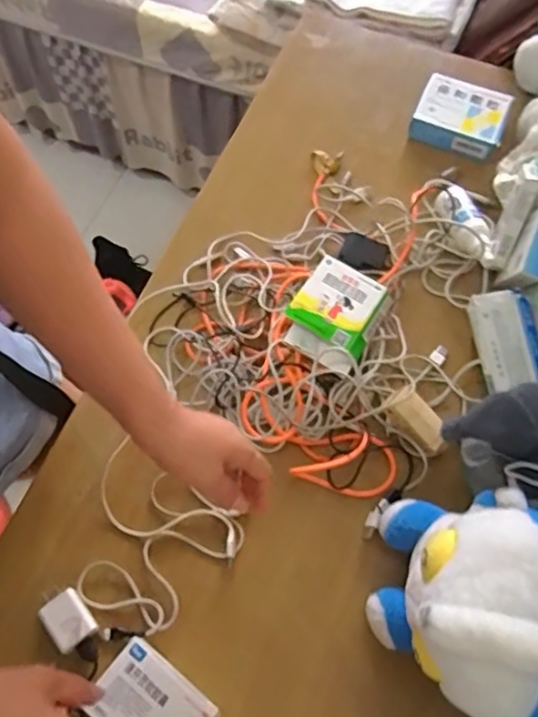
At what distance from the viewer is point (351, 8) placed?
98.0cm

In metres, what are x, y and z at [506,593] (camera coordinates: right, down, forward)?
(0.152, 0.151, 0.386)

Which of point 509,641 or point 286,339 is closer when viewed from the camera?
point 509,641

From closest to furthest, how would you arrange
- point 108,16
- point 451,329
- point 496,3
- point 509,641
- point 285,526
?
point 509,641 → point 285,526 → point 451,329 → point 496,3 → point 108,16

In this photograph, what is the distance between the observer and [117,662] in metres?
0.54

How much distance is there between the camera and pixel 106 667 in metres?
0.56

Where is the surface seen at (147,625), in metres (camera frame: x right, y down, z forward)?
(-0.115, 0.255, 0.579)

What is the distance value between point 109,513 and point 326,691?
0.895 ft

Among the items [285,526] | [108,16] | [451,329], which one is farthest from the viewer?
[108,16]

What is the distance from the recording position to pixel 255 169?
903 mm

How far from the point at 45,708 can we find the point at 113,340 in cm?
25.7

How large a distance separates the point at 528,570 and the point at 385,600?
0.664 ft

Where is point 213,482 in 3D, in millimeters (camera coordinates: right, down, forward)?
(-43, 98, 478)

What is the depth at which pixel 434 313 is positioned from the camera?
71.4cm

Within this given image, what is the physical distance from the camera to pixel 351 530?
24.29 inches

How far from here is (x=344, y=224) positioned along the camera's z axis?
773 mm

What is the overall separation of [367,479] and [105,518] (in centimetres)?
27.3

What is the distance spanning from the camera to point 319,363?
64.6 cm

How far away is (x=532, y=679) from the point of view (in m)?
0.37

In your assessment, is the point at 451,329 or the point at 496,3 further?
the point at 496,3

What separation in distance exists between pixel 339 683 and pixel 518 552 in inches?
10.16

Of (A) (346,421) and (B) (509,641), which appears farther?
(A) (346,421)

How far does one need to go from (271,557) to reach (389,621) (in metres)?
0.13
